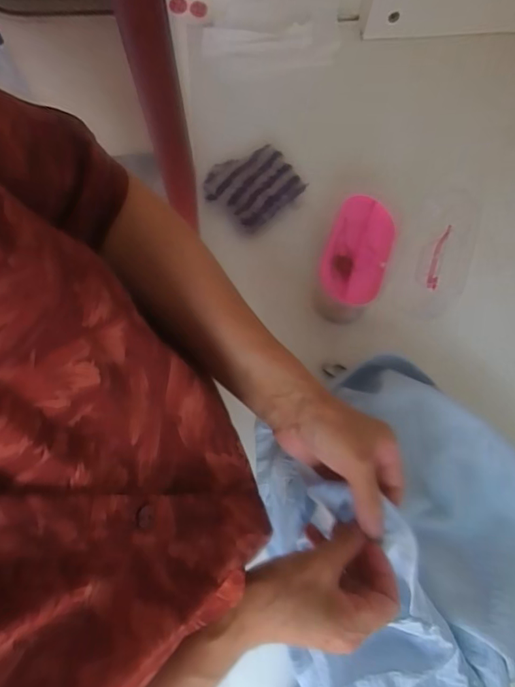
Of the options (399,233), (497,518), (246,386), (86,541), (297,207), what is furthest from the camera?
(297,207)

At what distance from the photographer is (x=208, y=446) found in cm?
29.4

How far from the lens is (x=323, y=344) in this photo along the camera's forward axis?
55.9 centimetres

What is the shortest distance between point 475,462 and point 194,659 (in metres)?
0.325

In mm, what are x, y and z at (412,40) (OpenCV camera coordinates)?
(218, -421, 671)

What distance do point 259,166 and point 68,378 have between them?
446 mm

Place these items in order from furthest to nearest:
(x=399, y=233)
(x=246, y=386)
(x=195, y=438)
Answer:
(x=399, y=233) → (x=246, y=386) → (x=195, y=438)

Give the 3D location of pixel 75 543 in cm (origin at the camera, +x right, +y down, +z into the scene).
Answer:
(-7.7, 8.6, 20.3)

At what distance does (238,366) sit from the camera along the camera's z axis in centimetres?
34.4

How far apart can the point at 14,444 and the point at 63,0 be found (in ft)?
3.334

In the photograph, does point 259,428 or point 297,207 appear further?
point 297,207

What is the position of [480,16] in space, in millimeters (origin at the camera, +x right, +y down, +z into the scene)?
(309, -450, 663)

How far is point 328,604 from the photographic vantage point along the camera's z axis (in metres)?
0.301

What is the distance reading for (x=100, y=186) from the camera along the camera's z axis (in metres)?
0.313

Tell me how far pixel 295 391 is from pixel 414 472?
201 mm

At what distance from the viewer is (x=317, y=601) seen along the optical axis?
302 millimetres

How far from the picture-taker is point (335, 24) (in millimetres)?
663

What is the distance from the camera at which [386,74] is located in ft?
2.226

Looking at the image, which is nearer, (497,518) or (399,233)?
(497,518)

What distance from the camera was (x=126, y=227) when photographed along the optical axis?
324 mm

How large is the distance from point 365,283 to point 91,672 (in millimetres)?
414

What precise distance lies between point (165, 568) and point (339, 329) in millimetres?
369

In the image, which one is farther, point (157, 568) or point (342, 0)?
point (342, 0)
